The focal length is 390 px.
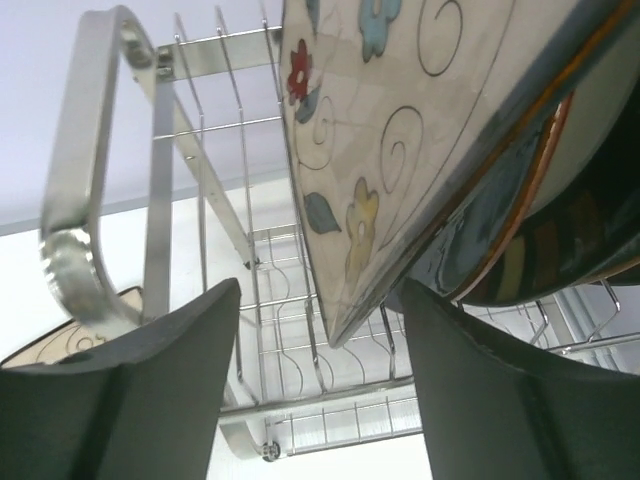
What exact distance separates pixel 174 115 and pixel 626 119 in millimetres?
278

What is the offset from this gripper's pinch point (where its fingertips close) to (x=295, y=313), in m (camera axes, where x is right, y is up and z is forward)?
(-0.036, -0.082, 0.419)

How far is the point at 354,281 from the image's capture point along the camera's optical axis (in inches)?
6.45

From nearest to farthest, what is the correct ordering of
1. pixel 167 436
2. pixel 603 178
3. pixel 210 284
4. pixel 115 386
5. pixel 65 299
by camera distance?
pixel 115 386 < pixel 167 436 < pixel 603 178 < pixel 65 299 < pixel 210 284

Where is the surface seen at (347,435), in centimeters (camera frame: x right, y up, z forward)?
(3.3, -24.0, 48.8)

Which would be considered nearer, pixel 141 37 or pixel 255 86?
pixel 141 37

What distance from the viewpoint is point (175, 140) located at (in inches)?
11.33

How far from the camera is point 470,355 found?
0.270ft

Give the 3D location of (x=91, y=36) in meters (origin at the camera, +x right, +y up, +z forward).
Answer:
(-0.124, 0.112, 0.208)

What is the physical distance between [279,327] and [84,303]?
1.380 feet

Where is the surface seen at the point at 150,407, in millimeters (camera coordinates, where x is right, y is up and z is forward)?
(-34, -32, 76)

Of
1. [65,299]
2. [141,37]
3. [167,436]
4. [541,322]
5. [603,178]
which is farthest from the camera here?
[541,322]

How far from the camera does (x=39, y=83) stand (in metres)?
0.47

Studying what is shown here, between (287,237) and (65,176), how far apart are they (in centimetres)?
46.9

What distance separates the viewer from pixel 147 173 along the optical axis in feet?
2.07

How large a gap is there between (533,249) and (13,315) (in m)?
0.72

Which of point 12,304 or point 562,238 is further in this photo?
point 12,304

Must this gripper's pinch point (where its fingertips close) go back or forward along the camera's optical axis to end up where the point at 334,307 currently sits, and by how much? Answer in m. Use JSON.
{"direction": "forward", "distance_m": 0.038}

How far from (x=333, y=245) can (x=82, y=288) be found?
4.23 inches

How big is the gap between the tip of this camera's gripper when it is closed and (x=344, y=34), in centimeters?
11.2

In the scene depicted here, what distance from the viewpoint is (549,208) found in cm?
13.0

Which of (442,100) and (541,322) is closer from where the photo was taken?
(442,100)

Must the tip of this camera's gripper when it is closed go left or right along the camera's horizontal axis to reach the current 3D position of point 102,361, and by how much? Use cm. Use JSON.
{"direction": "left", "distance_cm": 4.0}

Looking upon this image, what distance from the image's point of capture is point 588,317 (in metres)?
0.50

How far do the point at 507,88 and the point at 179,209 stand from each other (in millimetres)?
664

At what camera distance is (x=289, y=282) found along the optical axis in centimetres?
59.2

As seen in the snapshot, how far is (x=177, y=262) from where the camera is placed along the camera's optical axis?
0.62 m
